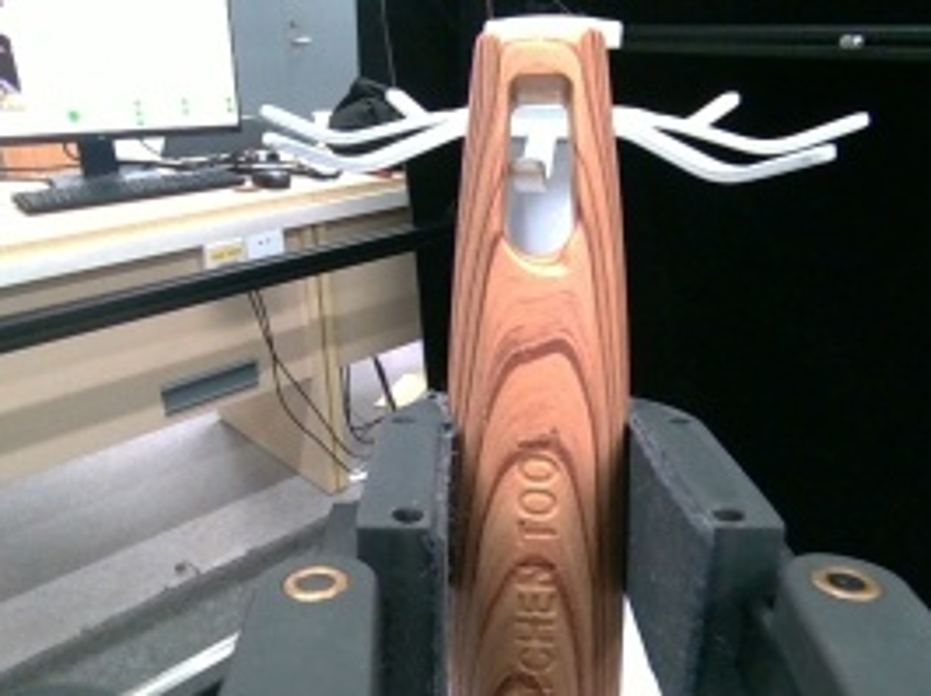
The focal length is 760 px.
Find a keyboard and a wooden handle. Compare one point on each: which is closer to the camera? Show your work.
Keyboard: pixel (124, 187), depth ≈ 146.9 cm
Wooden handle: pixel (540, 375), depth ≈ 9.3 cm
Comparison: 9.3 < 146.9
Answer: wooden handle
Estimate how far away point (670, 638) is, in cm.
8.5
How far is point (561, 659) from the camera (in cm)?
9.6
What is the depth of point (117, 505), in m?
1.776
